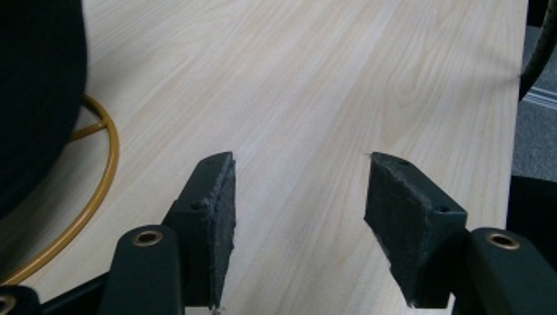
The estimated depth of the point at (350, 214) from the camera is 18.0 centimetres.
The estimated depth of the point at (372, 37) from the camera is 28.2 centimetres.
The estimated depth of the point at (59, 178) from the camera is 19.2 centimetres.
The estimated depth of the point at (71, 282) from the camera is 15.6 centimetres.
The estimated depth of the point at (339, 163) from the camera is 20.1 centimetres.
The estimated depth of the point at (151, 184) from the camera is 19.0 centimetres.
